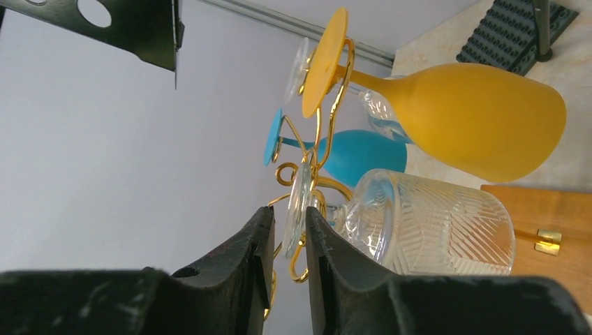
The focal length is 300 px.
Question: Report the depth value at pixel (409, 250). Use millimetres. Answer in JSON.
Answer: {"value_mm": 166}

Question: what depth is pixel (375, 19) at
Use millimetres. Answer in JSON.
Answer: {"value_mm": 720}

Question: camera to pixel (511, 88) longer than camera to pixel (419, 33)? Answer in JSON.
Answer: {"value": false}

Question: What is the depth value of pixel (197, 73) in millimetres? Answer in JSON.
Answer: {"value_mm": 769}

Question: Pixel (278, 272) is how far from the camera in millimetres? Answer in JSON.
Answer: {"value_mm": 848}

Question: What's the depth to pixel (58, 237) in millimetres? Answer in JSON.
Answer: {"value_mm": 711}

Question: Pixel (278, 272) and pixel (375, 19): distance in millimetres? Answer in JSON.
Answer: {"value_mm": 705}

